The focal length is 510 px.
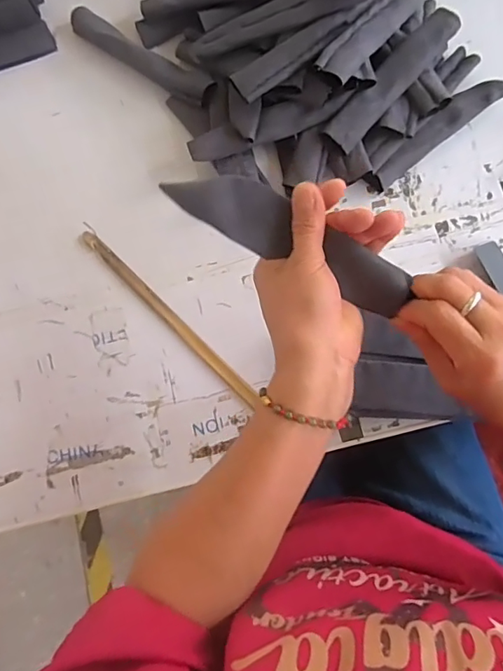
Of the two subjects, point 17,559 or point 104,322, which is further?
point 17,559

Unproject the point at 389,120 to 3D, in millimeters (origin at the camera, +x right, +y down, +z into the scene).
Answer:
(144, -225, 518)

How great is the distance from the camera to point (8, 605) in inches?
48.09

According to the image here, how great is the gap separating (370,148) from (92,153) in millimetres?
304

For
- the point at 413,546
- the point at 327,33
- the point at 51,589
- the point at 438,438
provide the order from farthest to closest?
the point at 51,589 → the point at 438,438 → the point at 327,33 → the point at 413,546

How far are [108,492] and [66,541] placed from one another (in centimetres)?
86.1

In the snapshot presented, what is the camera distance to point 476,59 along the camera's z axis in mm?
544

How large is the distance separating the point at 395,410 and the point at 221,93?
379 millimetres

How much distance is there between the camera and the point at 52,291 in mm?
530

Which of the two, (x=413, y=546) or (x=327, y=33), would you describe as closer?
(x=413, y=546)

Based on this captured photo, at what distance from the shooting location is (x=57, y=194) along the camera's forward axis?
0.552 meters

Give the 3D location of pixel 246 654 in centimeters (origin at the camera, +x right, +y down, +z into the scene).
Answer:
(-0.3, 17.2, 28.1)

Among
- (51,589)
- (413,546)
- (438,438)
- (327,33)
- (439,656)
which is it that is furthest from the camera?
(51,589)

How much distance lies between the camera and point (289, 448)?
0.331m

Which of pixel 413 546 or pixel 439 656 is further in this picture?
pixel 413 546

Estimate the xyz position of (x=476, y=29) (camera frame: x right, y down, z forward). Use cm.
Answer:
(26.2, -35.5, 57.1)

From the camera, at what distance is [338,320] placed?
1.097ft

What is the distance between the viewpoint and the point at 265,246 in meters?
0.350

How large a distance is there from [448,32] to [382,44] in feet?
0.225

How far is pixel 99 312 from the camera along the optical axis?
0.528 meters

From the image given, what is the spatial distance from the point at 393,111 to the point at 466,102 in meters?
0.083

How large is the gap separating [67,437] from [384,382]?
31.2 cm

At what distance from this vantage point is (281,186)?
0.538 meters
